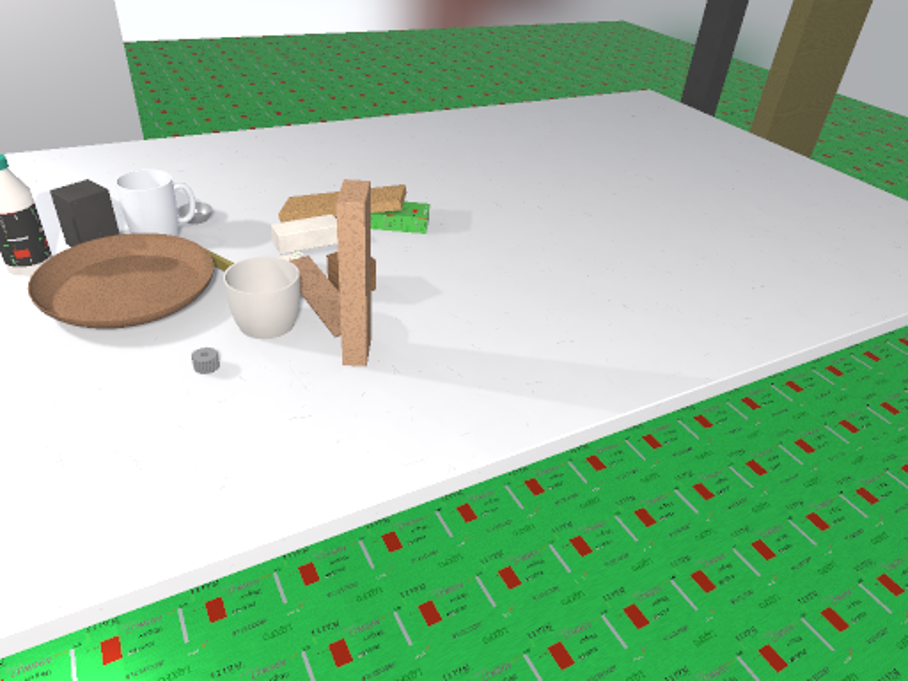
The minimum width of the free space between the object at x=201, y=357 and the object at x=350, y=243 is 15.2 centimetres.
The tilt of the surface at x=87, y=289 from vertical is 90°.
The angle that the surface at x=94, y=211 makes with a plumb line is 0°.
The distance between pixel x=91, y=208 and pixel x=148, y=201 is 8.4 centimetres.
